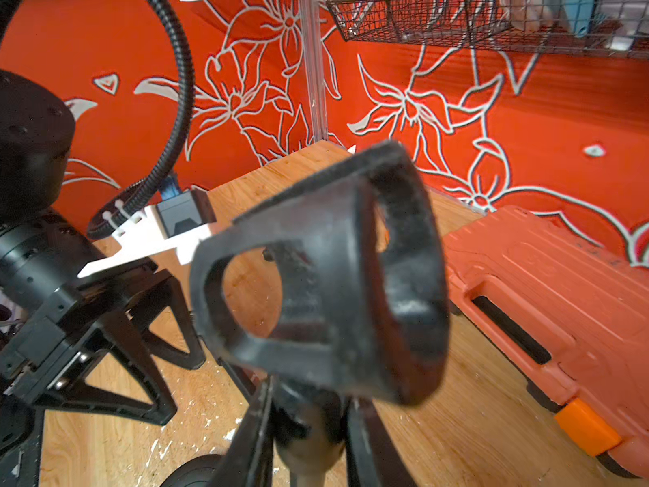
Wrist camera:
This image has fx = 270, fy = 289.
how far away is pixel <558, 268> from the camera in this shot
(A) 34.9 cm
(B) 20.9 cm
A
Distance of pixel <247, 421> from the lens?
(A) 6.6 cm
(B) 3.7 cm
A
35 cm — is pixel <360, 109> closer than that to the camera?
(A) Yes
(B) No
B
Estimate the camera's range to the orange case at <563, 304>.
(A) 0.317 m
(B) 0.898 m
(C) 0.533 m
A
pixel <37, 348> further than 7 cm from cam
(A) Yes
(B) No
A
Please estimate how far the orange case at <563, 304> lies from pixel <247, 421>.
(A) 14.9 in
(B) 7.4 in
A
